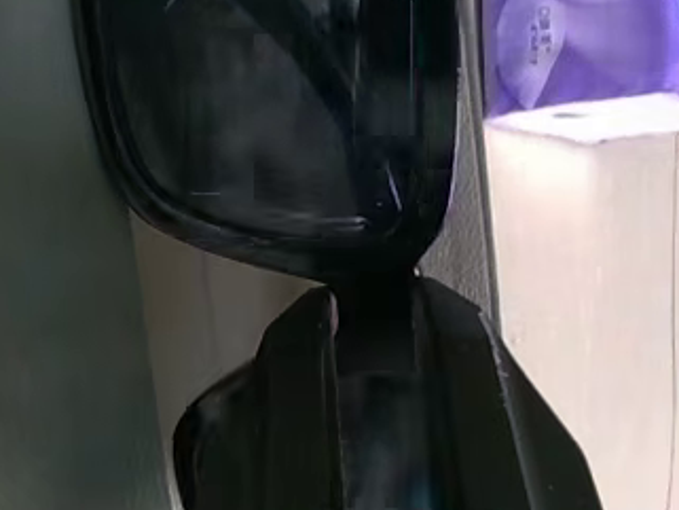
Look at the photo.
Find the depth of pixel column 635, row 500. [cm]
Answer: Close to 34.6cm.
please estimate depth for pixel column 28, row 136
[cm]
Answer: Looks like 14.3cm.
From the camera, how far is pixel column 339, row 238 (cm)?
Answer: Depth: 11.9cm.
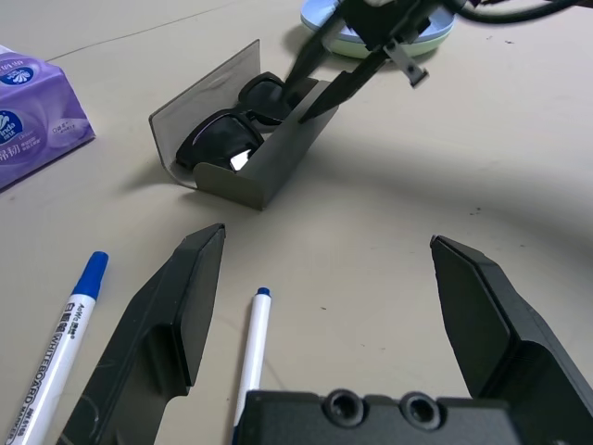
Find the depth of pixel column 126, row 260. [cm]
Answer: Close to 23.3cm.
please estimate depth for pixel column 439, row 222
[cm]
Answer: Looks like 25.1cm.
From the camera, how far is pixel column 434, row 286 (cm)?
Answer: Depth: 21.7cm.
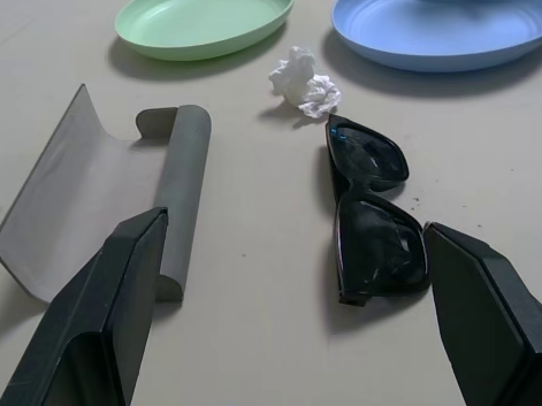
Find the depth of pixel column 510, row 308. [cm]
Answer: Close to 8.6cm.
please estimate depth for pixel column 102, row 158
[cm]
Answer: Looks like 33.8cm.
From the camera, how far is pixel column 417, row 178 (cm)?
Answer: Depth: 29.9cm.
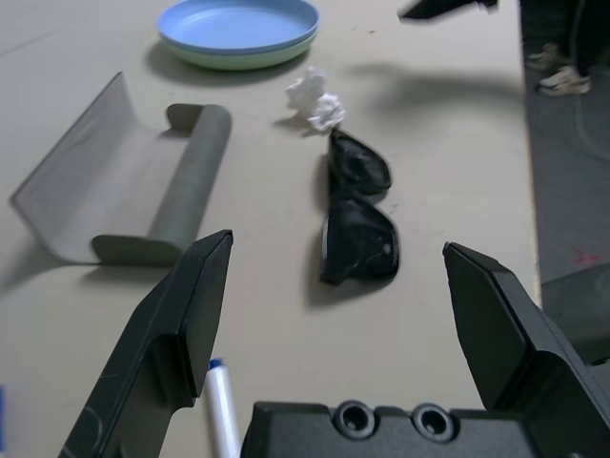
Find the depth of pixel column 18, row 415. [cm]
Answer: Close to 17.9cm.
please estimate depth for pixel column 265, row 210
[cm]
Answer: Looks like 27.7cm.
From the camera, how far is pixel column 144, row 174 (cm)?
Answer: Depth: 29.9cm.
